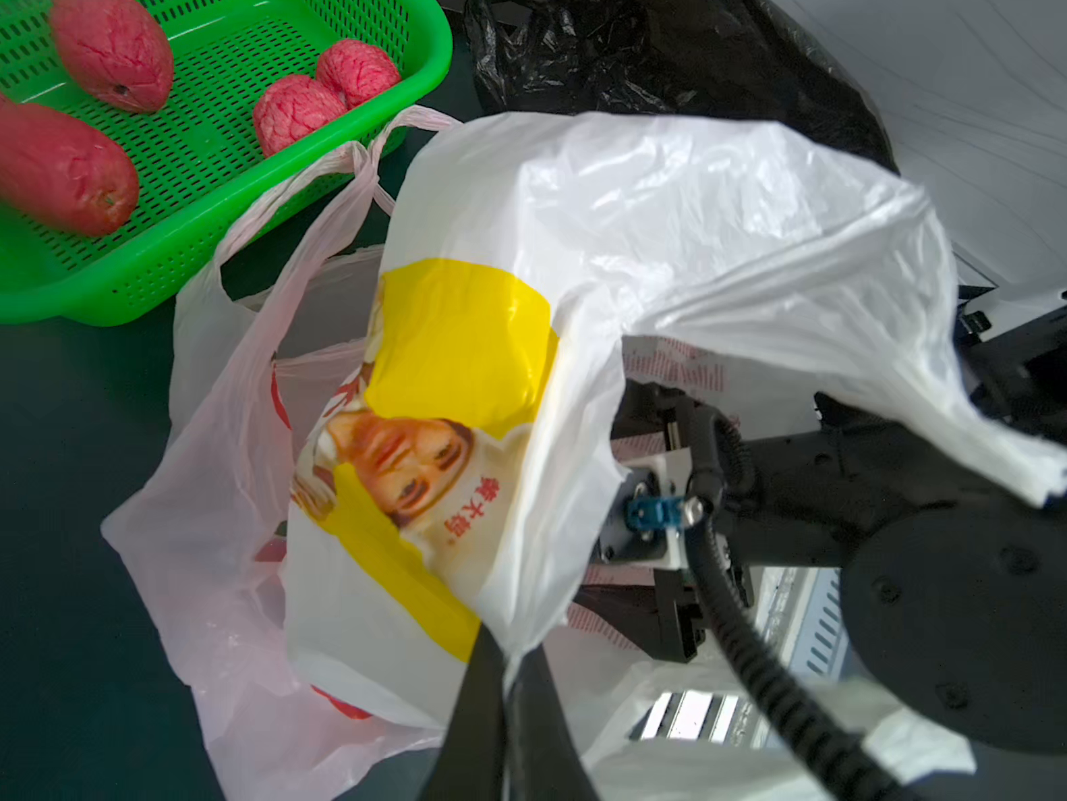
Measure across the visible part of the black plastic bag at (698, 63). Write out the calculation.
Real span: about 30.2 cm
Endpoints: (466, 30), (851, 85)
Apparent span = sqrt((851 - 466)^2 + (85 - 30)^2) = 389 px
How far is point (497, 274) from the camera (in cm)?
9.4
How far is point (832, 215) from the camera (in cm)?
11.5
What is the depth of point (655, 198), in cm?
10.9
